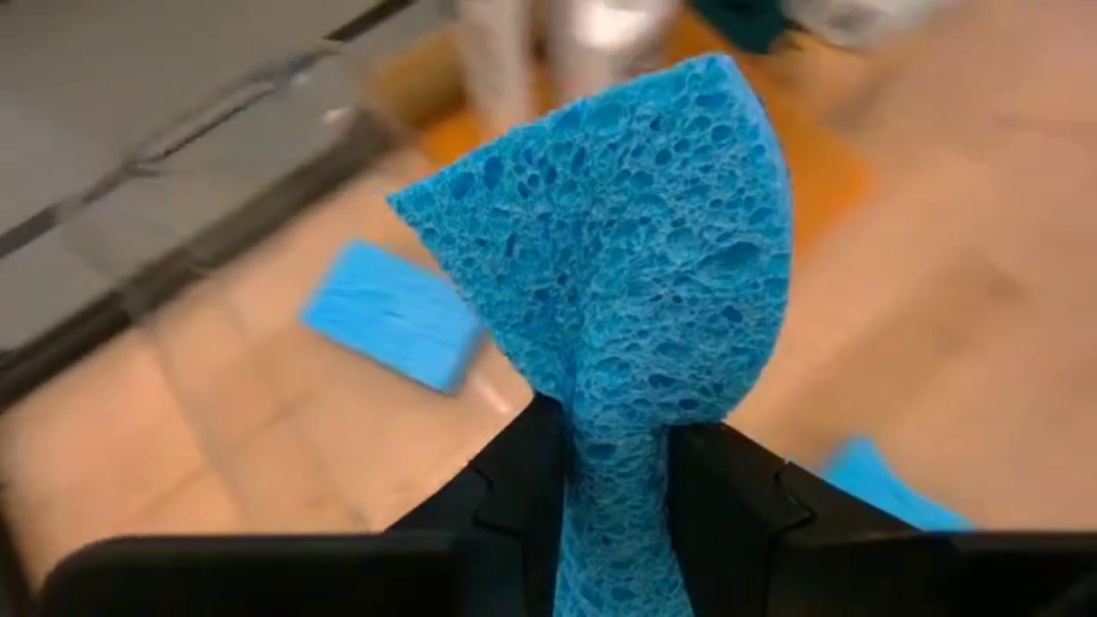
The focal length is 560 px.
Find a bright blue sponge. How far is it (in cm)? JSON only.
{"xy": [386, 307], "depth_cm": 34.4}
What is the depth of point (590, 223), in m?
0.087
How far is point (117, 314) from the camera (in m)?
0.360
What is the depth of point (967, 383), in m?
0.322
